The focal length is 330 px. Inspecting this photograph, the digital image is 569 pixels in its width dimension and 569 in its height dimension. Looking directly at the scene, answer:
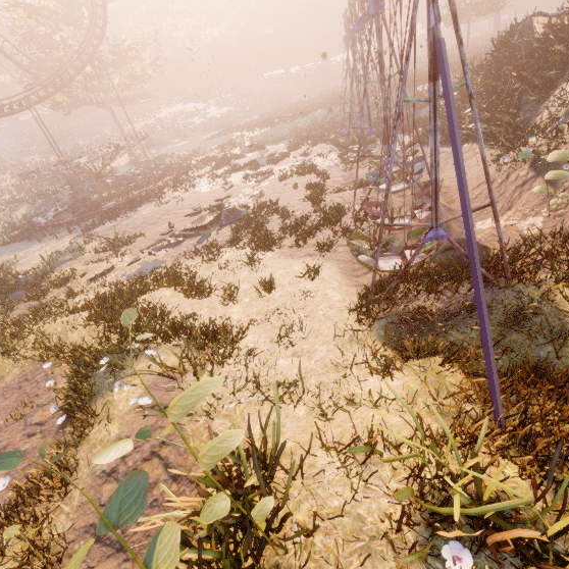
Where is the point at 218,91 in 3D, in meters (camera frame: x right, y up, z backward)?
(-13.95, 40.72, -69.76)

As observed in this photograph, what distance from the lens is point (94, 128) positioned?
209 feet

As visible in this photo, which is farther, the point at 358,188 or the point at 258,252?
the point at 358,188

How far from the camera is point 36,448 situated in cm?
662

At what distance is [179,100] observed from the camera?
2794 inches

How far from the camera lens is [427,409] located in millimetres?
5061

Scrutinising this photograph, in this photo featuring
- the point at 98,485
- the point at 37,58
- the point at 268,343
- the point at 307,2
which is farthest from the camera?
the point at 307,2

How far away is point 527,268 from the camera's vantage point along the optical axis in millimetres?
7185

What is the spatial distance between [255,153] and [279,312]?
25160mm

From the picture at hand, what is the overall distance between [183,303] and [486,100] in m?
17.1

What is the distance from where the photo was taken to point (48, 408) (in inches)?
290

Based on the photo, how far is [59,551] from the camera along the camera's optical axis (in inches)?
187

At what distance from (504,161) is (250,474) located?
42.7 ft

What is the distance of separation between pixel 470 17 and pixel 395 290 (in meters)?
48.2

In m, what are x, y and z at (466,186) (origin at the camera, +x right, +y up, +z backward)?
(2.61, 1.40, -4.74)

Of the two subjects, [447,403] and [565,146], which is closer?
[447,403]

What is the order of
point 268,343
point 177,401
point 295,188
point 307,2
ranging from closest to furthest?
point 177,401 → point 268,343 → point 295,188 → point 307,2

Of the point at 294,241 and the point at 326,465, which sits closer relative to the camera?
the point at 326,465

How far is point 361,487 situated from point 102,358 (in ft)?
22.8

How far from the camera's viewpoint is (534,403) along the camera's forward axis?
527cm

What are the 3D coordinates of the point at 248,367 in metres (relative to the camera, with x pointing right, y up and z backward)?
(-0.78, -1.78, -6.92)

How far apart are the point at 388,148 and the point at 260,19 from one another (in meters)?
79.6

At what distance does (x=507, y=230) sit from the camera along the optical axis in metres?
9.53
